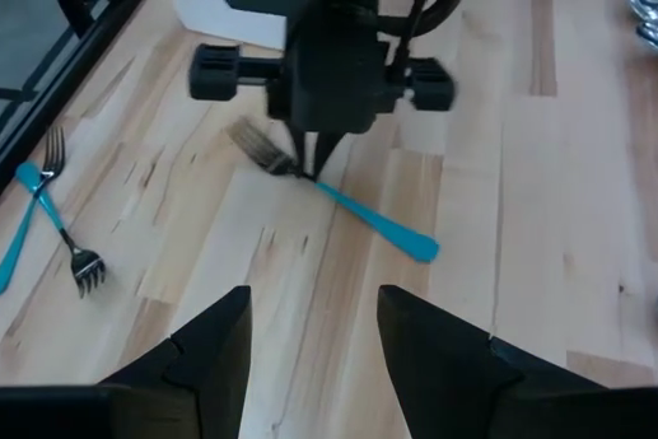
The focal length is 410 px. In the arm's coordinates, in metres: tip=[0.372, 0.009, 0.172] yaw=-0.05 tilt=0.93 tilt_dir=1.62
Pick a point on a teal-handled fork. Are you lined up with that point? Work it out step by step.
Teal-handled fork: at (377, 223)
Going straight down, the gripper lands at: (333, 418)
Offset right in the picture ≈ 0.044 m
Offset up in the picture ≈ 0.139 m
Picture right, in the arm's axes = (cos(yaw), sin(yaw)) = (cos(-0.05), sin(-0.05)) = (0.999, -0.050)
Picture up, in the arm's axes = (-sin(yaw), cos(yaw)) = (0.050, 0.999)
Move = offset right × picture right + offset up × picture up = 0.044 × (0.999, -0.050) + 0.139 × (0.050, 0.999) = (0.051, 0.137) m
Target = tip + move = (0.372, 0.009) + (0.051, 0.137) = (0.423, 0.146) m
Distance to move = √(0.051² + 0.137²) = 0.146 m
Lined up (within 0.02 m)? 0.146 ≥ 0.02, so no
